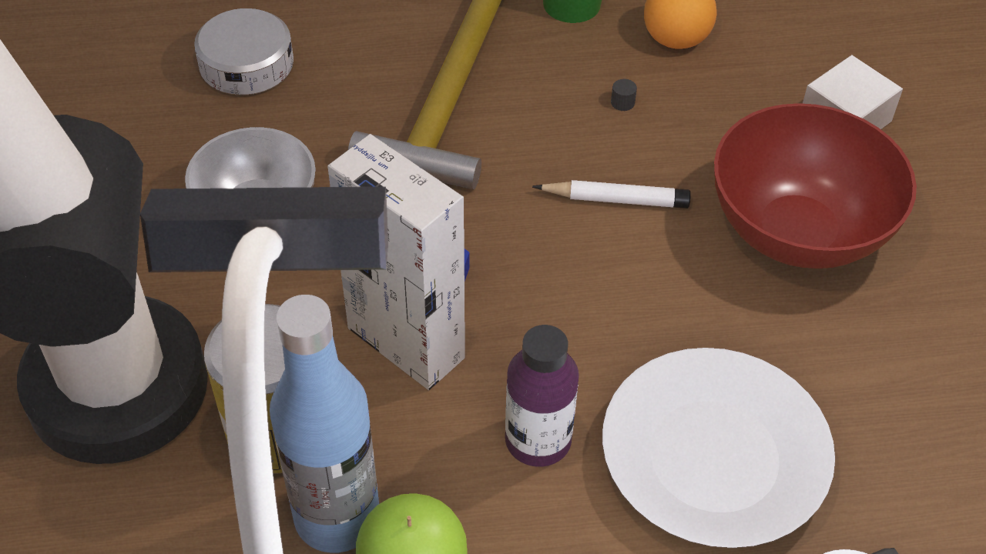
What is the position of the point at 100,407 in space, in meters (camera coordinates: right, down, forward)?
(-0.277, 0.092, 0.929)

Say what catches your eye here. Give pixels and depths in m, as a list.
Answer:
- plate (719,447): 0.951 m
- bottle (321,431): 0.786 m

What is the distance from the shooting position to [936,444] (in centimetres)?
95.9

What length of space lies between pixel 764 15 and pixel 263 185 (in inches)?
19.87

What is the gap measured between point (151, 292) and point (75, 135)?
9.21 inches

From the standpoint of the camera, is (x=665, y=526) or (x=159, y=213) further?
(x=665, y=526)

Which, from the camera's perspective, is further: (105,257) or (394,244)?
(394,244)

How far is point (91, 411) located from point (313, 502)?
0.193 meters

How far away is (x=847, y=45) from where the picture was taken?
1.227 metres

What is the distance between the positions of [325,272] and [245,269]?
0.609 meters

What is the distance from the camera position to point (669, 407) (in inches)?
38.18

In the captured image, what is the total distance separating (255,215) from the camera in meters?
0.488

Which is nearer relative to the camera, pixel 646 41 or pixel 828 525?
pixel 828 525

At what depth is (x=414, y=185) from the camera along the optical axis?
2.829ft

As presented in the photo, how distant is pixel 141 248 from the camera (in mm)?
1065

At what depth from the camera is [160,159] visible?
3.696 feet

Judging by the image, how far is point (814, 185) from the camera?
43.59 inches

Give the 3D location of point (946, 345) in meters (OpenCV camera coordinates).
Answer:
(0.349, 0.053, 1.014)
